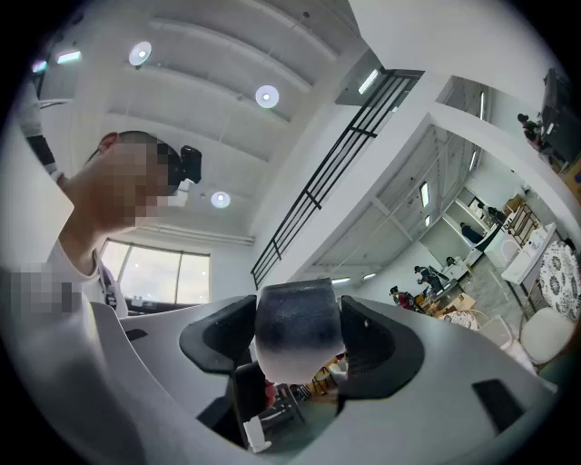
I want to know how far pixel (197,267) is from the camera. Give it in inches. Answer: Approximately 141.2 in
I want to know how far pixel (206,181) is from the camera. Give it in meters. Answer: Approximately 3.857 m
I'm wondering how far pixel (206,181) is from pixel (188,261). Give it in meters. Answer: Approximately 2.603 m
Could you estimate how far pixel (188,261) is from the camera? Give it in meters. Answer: Approximately 3.551 m
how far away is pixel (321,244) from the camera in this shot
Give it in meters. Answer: Approximately 2.067 m
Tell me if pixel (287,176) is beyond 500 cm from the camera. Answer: No
